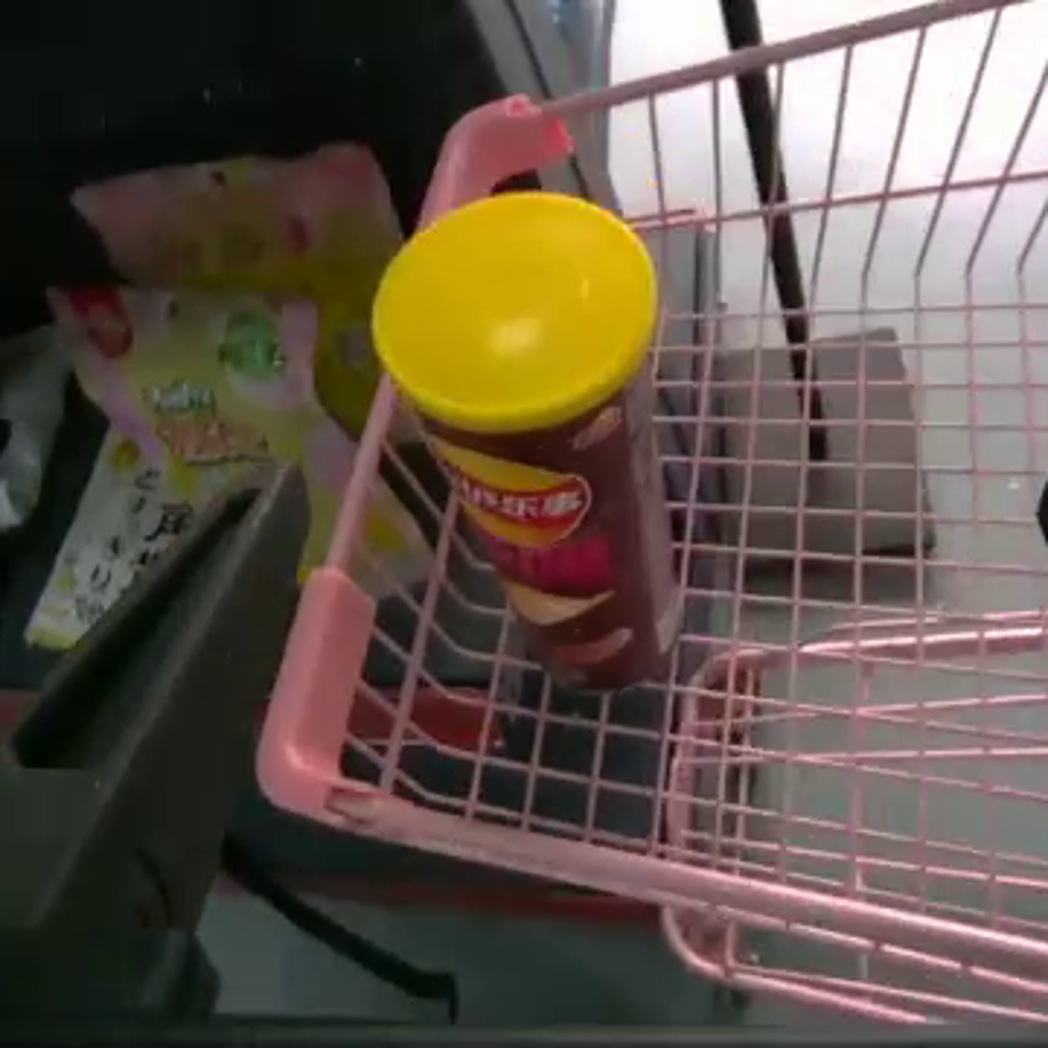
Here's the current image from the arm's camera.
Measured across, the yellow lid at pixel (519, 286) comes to 7.1 centimeters.
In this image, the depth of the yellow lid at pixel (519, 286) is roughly 24.6 centimeters.
